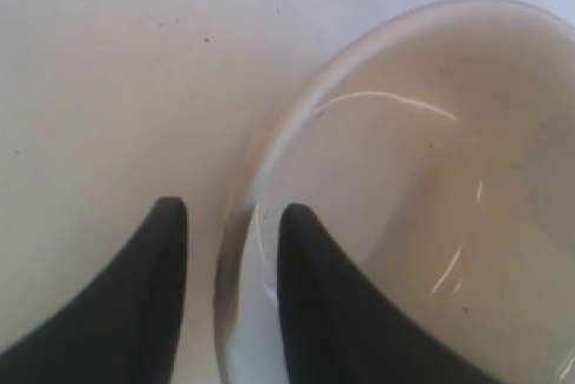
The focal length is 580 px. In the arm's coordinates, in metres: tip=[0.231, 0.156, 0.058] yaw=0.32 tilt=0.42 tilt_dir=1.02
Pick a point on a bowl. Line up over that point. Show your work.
Bowl: pixel (458, 210)
Where the gripper would land: (177, 203)
Error right in the picture ≈ 0.085 m
Error up in the picture ≈ -0.002 m
Picture right, in the arm's axes = (cos(yaw), sin(yaw)) = (cos(0.32), sin(0.32)) = (0.949, 0.315)
Picture up, in the arm's axes = (-sin(yaw), cos(yaw)) = (-0.315, 0.949)
Move = error right × picture right + error up × picture up = 0.085 × (0.949, 0.315) + (-0.002) × (-0.315, 0.949) = (0.081, 0.025) m
Goal = tip + move = (0.231, 0.156) + (0.081, 0.025) = (0.312, 0.181) m
Length of the move = √(0.081² + 0.025²) = 0.085 m
Lined up before moving (within 0.02 m)? 0.085 ≥ 0.02, so no
